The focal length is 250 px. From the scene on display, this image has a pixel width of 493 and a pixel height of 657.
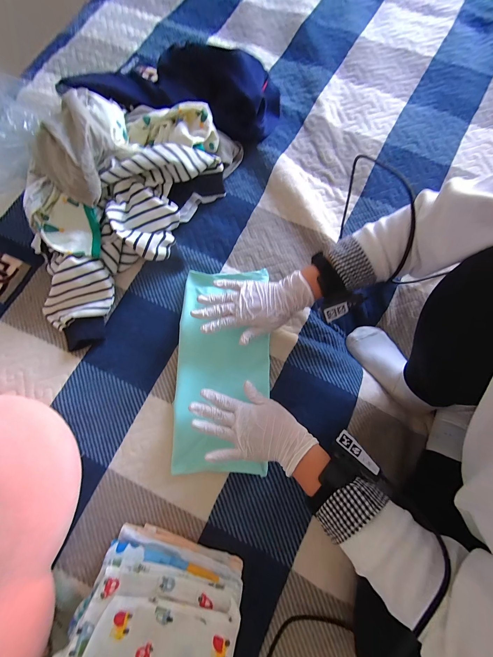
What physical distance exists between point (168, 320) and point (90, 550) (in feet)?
1.259

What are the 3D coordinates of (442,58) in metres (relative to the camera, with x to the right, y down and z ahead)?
(0.471, -0.652, 0.601)

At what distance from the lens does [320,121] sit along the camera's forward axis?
0.567m

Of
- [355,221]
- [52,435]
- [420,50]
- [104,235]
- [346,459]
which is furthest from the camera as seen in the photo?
[420,50]

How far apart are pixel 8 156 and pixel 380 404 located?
2.932 feet

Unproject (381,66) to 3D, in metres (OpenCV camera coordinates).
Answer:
(0.328, -0.637, 0.605)

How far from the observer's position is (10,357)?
0.462 metres

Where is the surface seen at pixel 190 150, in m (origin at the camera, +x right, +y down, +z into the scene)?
(-0.101, -0.320, 0.447)

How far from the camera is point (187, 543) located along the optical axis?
1.256ft

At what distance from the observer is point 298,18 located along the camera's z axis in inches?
25.26

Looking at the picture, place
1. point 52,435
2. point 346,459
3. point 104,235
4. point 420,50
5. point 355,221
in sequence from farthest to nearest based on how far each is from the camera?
point 420,50 → point 355,221 → point 104,235 → point 52,435 → point 346,459

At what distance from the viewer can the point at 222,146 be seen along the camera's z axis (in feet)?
1.627

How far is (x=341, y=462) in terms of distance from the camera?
0.338 metres

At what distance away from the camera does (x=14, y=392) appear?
44.3 cm

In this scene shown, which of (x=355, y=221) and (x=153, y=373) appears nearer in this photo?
(x=153, y=373)

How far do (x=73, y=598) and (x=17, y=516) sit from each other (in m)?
0.171

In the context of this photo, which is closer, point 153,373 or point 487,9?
point 153,373

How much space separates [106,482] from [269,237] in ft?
1.761

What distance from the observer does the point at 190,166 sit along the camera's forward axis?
0.449m

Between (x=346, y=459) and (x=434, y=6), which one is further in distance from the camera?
(x=434, y=6)

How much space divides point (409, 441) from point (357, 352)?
187 millimetres

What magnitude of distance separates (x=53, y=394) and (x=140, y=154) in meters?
0.449

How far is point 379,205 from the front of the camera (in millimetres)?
521
